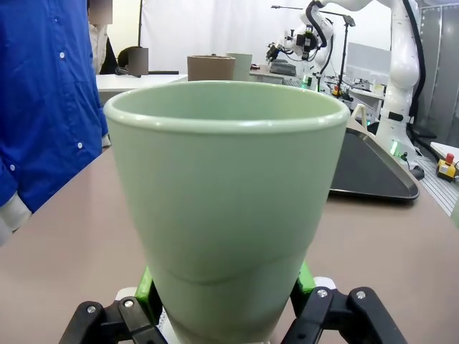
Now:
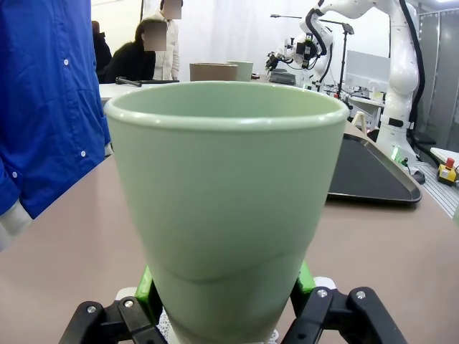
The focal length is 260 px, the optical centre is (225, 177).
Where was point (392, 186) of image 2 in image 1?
[390, 182]
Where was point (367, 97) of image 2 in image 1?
[368, 89]
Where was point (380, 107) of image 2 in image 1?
[381, 100]
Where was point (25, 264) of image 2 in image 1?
[21, 261]
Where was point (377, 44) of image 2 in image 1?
[378, 36]
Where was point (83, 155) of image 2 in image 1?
[80, 146]
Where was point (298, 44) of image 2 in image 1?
[298, 35]
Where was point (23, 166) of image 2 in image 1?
[20, 159]
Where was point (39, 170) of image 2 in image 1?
[36, 164]
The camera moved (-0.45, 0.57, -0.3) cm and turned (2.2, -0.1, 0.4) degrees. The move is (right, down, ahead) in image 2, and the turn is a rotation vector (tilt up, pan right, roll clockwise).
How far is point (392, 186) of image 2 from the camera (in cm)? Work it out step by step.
In image 1: (390, 182)
Lens distortion: too large to triangulate
Estimated depth ≈ 35.5 cm
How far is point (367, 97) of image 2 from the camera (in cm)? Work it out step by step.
In image 1: (368, 89)
Lens distortion: too large to triangulate
Estimated depth ≈ 215.0 cm
